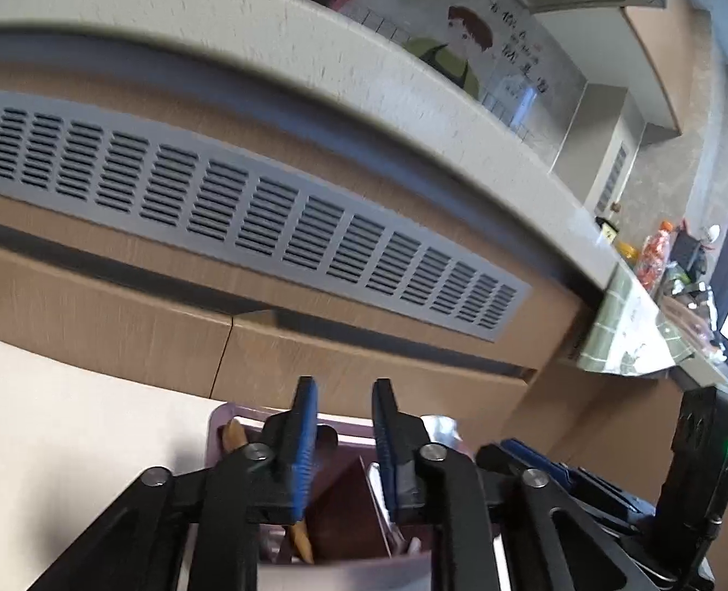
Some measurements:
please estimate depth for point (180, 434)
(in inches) ~9.3 inches
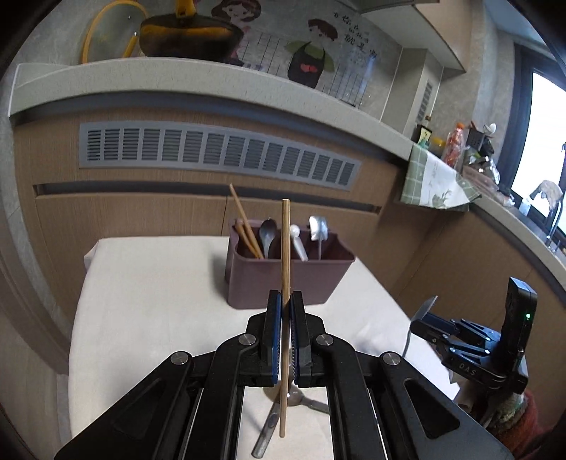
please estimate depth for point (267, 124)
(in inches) ~13.9 inches
